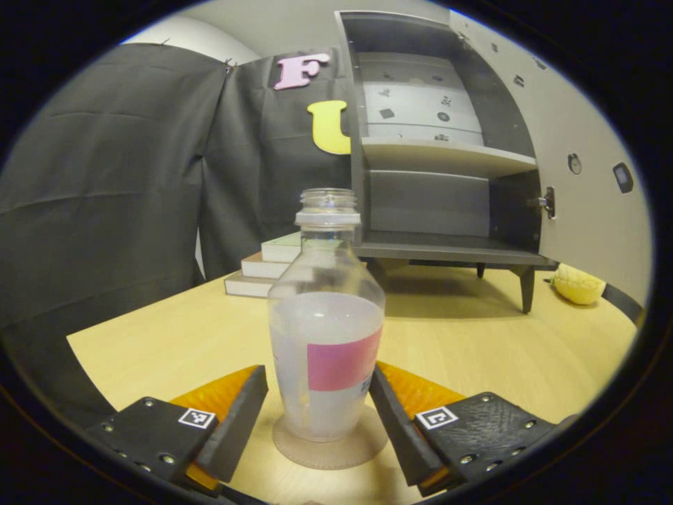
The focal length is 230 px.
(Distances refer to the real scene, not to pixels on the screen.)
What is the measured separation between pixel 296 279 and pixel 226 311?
0.391 metres

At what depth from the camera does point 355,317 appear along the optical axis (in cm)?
9.3

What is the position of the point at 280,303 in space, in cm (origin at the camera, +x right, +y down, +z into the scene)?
(-2.5, 2.6, 9.6)

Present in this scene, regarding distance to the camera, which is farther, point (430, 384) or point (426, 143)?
point (426, 143)

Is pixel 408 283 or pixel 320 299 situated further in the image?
pixel 408 283

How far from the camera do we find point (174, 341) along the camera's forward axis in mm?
268

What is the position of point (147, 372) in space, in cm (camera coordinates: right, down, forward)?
(-24.9, 18.5, 17.5)

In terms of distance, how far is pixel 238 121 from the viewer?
0.815 meters

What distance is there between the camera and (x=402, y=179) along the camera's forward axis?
1.891 ft

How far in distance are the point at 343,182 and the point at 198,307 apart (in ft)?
2.265

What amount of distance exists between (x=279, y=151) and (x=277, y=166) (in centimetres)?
7.6

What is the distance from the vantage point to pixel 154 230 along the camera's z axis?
2.175 ft

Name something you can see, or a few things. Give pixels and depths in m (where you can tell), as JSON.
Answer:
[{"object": "cabinet", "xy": [430, 203], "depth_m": 0.583}, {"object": "round coaster", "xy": [329, 449]}, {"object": "table", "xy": [472, 351], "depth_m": 0.258}, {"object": "bottle", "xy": [327, 330], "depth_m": 0.089}]

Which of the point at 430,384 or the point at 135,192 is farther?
the point at 135,192

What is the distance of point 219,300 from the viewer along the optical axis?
1.503 ft

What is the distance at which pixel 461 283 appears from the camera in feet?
1.811

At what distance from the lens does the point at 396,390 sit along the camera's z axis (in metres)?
0.100

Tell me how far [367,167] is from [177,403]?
1.659 feet
